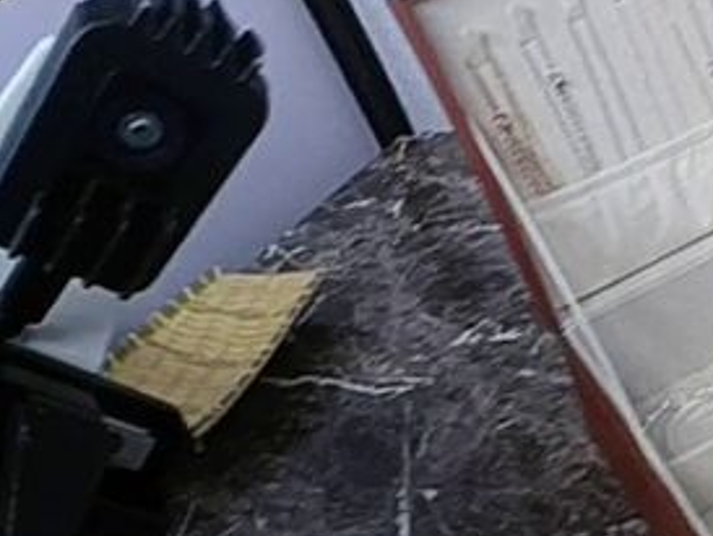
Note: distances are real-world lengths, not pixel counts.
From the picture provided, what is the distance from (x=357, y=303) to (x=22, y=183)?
50.0 cm

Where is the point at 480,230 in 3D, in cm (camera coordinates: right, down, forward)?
(9.0, -2.8, 64.9)

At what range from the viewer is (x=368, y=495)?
46.0cm

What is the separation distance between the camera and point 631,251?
418 mm

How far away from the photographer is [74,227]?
14.8 cm

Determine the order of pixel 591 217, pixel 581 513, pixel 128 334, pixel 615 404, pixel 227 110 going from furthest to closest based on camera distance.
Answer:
pixel 128 334 → pixel 591 217 → pixel 581 513 → pixel 615 404 → pixel 227 110

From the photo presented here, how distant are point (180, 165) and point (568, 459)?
32.4cm

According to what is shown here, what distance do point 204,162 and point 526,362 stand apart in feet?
1.240

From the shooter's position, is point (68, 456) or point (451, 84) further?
point (451, 84)

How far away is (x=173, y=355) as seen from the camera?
0.647m

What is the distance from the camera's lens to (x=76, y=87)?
0.446 ft

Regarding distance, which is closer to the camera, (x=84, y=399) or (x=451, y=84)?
(x=84, y=399)

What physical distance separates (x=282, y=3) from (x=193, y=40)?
739 mm

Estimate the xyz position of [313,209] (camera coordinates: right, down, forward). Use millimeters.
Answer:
(-38, -53, 810)

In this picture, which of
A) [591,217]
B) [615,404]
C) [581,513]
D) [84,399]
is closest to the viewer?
[84,399]

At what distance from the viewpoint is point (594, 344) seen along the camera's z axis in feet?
1.262

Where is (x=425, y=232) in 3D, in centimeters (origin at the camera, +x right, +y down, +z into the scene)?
(5.3, -2.7, 68.4)

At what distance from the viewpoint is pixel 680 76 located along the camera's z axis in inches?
16.18

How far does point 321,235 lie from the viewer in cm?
75.6

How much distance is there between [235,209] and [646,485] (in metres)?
0.560

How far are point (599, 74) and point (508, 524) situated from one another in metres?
0.212

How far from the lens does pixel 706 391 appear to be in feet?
1.338
